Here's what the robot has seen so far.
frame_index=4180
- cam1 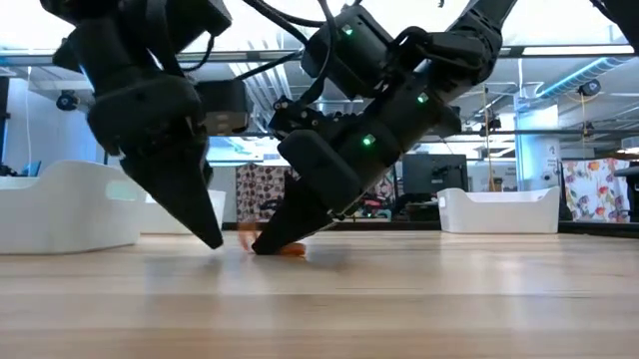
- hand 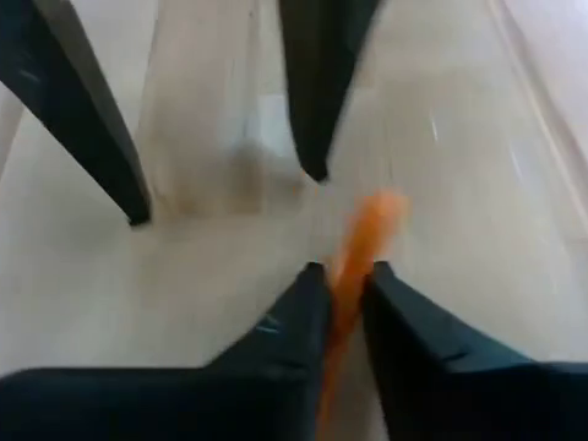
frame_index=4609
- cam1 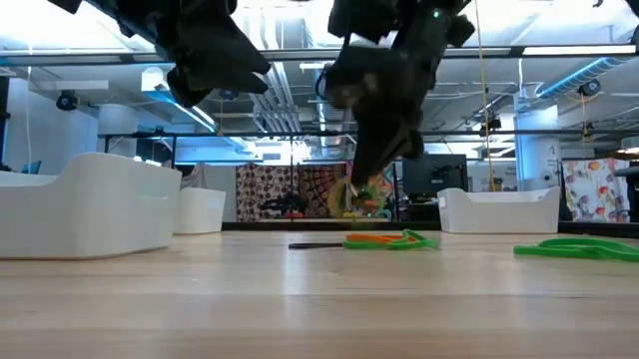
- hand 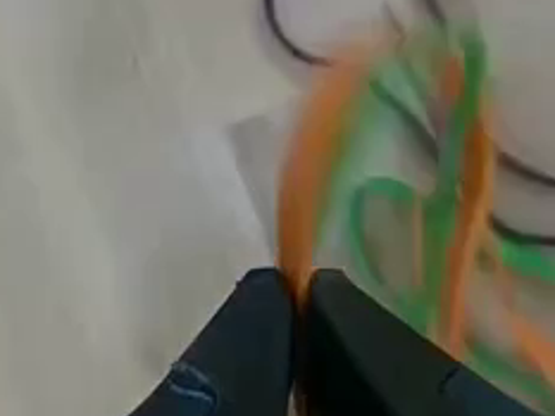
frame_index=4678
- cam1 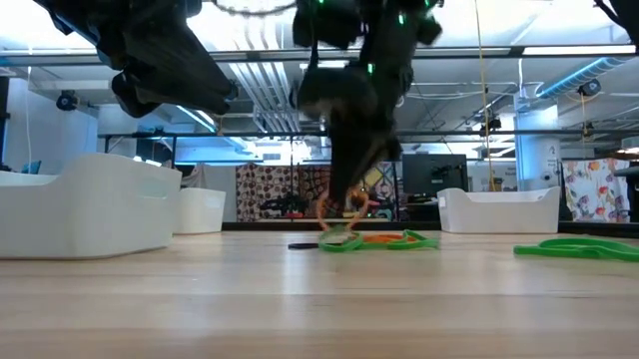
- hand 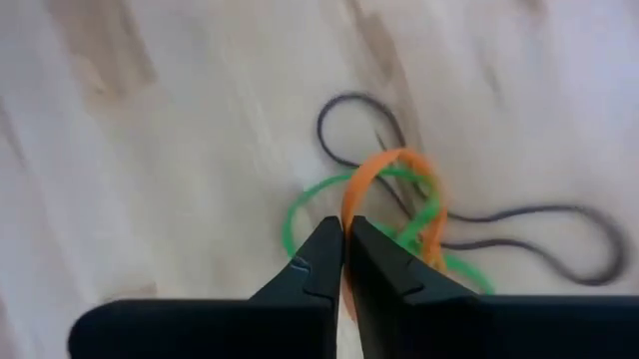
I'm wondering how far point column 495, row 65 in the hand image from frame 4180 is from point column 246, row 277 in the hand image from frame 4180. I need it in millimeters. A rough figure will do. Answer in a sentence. I'd say 94 millimeters.
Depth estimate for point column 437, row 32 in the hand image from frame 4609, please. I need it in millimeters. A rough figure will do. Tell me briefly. Roughly 176 millimeters from the viewpoint.
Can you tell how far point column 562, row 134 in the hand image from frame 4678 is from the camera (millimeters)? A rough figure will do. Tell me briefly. Somewhere near 141 millimeters.
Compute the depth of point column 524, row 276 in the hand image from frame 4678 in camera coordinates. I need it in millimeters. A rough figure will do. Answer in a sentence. I'd estimate 144 millimeters.
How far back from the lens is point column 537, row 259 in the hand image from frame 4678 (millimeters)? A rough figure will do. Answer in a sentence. It's about 143 millimeters away.
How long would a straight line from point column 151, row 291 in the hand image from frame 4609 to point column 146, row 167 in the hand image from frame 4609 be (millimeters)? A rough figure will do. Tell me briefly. About 30 millimeters.
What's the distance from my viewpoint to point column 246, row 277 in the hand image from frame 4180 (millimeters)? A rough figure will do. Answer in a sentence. I'd say 91 millimeters.
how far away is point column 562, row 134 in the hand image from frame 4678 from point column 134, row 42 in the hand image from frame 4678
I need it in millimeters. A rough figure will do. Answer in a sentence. It comes to 208 millimeters.
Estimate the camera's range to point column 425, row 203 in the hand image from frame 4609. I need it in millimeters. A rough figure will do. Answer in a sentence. I'd estimate 176 millimeters.
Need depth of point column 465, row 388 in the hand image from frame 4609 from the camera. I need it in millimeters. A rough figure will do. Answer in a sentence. It's about 72 millimeters away.
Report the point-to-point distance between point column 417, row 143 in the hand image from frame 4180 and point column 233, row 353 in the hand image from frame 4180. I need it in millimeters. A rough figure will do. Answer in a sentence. The distance is about 71 millimeters.
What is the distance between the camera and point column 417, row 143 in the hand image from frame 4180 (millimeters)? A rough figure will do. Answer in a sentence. It's 103 millimeters away.
